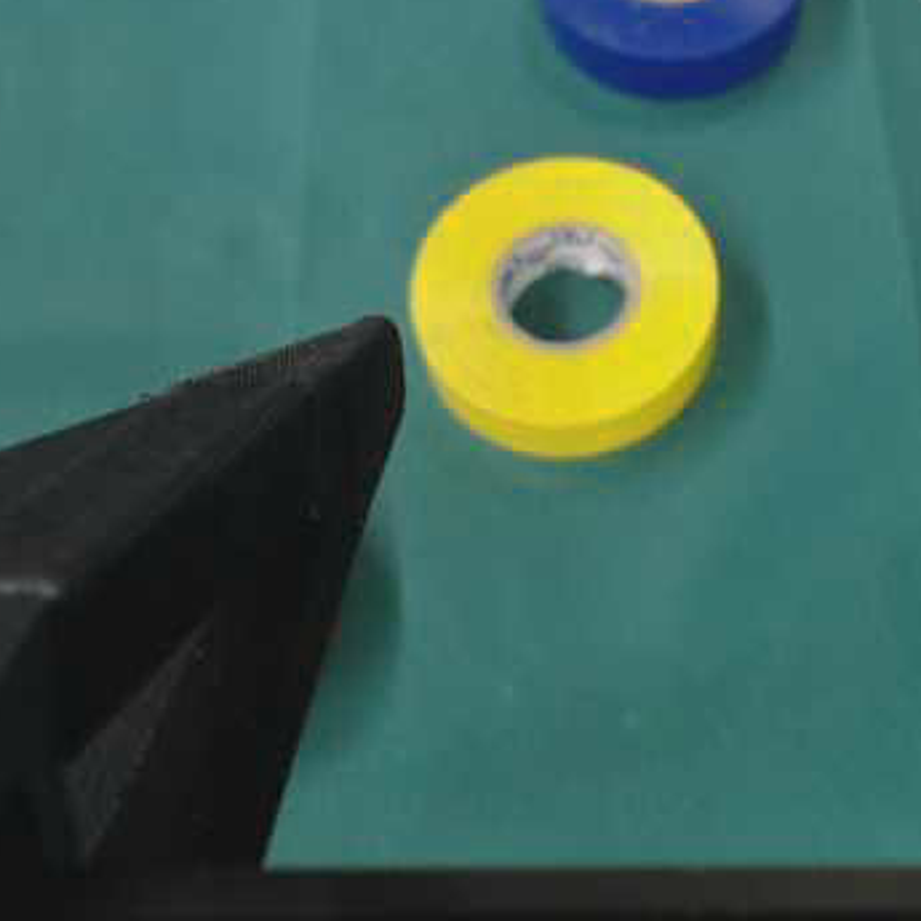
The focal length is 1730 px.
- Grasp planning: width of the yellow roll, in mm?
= 72
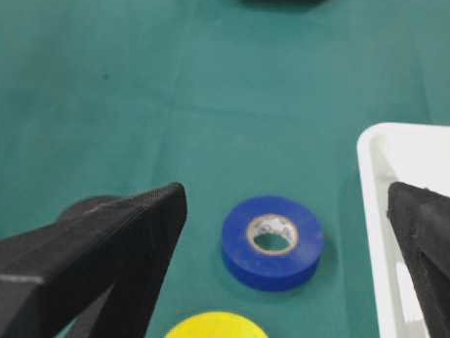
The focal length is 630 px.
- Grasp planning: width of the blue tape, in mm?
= 70
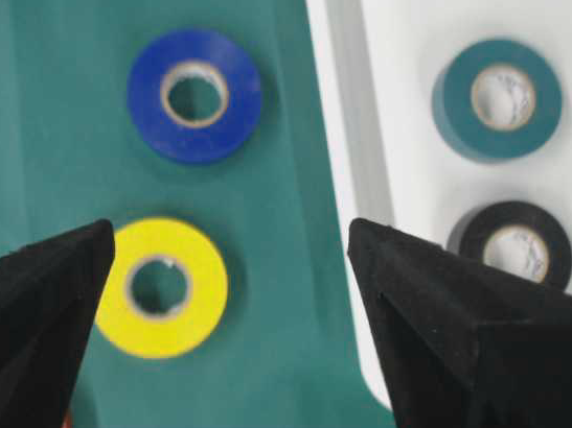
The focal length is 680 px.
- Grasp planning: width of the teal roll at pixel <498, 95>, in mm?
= 70
